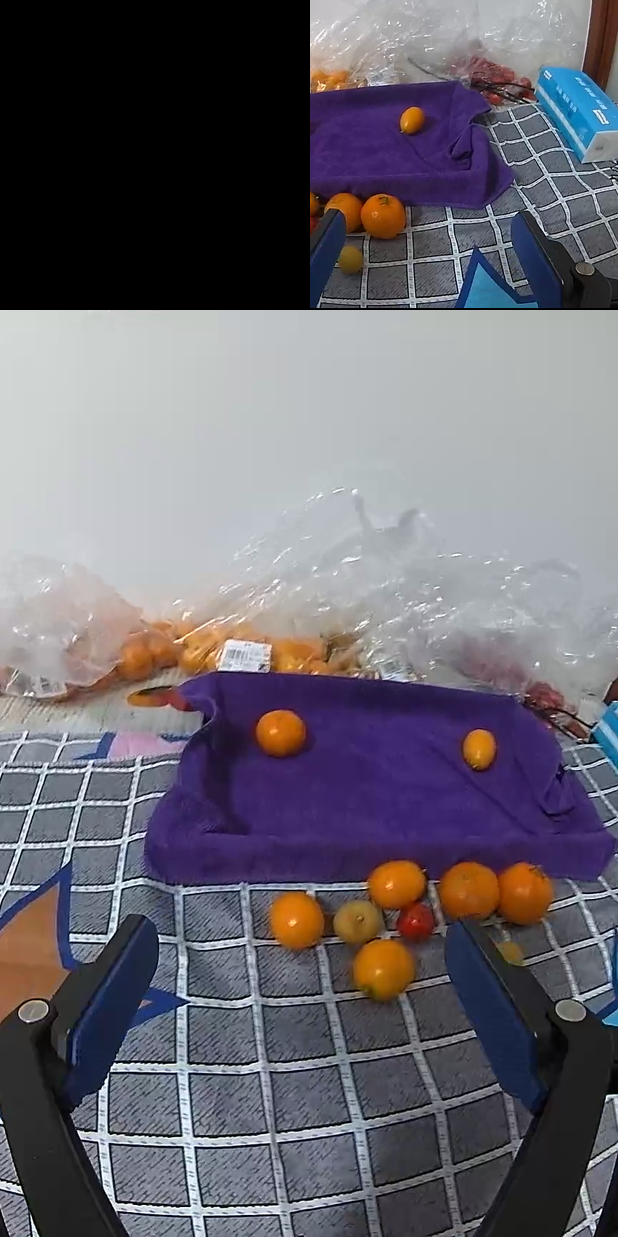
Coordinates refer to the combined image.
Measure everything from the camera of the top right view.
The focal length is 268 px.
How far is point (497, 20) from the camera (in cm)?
50.3
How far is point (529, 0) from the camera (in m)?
0.481
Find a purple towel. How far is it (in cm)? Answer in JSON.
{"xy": [359, 161], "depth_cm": 33.4}
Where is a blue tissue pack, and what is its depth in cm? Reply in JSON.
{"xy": [584, 114], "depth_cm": 29.0}
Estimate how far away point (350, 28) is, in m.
0.456
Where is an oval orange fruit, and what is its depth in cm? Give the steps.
Location: (412, 119)
Edges: (412, 106), (412, 133)
Apparent span = 133 − 106 = 27 px
Actual span ≈ 3.8 cm
Distance = focal length × actual span ÷ apparent span = 268 × 3.8 ÷ 27 = 37.7 cm
